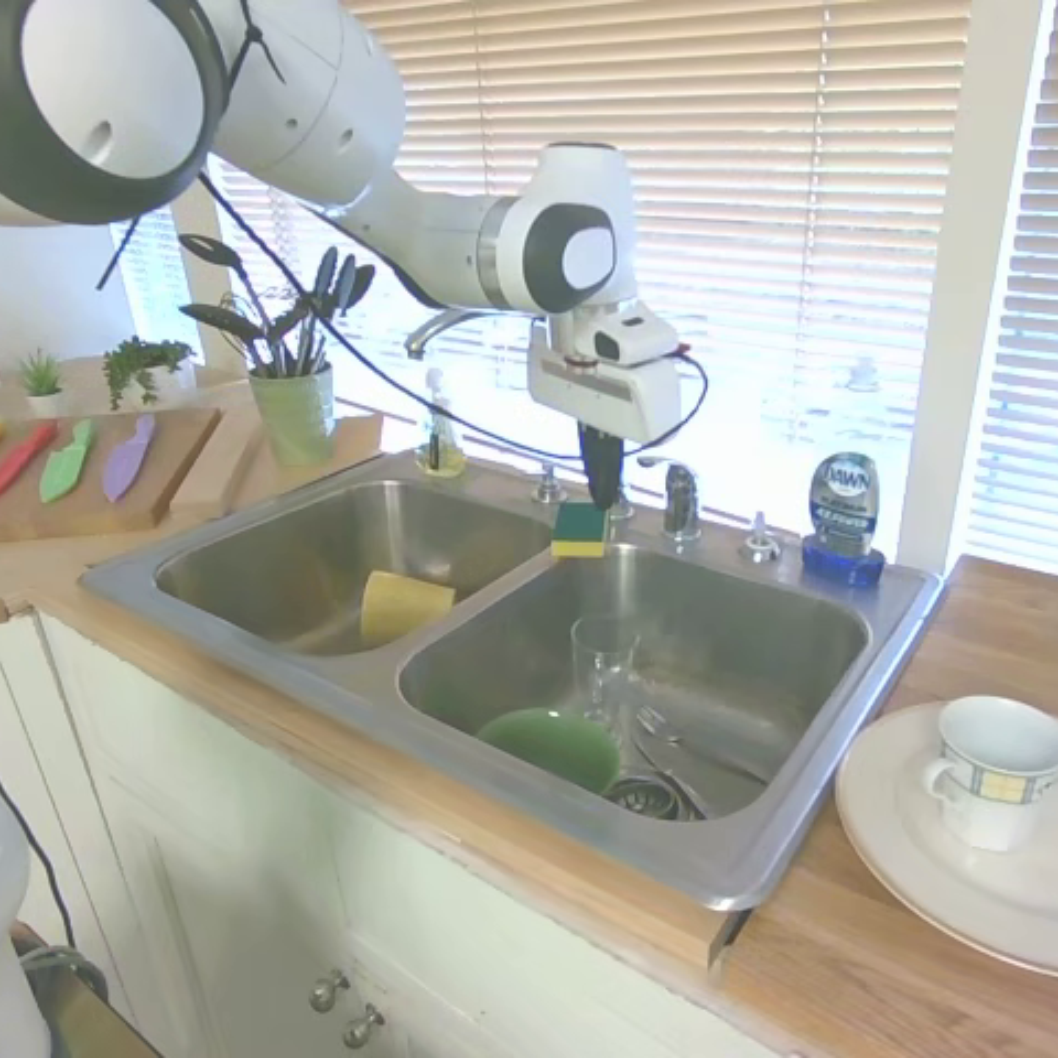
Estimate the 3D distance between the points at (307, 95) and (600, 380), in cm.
40.1
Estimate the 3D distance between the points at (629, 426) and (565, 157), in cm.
23.4
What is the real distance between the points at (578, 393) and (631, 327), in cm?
10.3
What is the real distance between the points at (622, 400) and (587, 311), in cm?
8.5
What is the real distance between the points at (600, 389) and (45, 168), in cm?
53.8
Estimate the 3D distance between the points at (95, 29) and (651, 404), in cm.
50.9
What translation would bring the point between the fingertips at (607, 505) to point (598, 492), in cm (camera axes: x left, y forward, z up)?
1.0, -1.6, 1.3
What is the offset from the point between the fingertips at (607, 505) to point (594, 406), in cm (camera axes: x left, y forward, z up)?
1.5, -7.6, 9.3
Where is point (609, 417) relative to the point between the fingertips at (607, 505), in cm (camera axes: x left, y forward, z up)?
0.0, -9.1, 8.1
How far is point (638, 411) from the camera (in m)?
0.770
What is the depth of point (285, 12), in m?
0.425
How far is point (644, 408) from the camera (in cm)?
75.6
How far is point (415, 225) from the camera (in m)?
0.698
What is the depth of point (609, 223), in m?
0.700
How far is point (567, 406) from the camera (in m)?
0.862
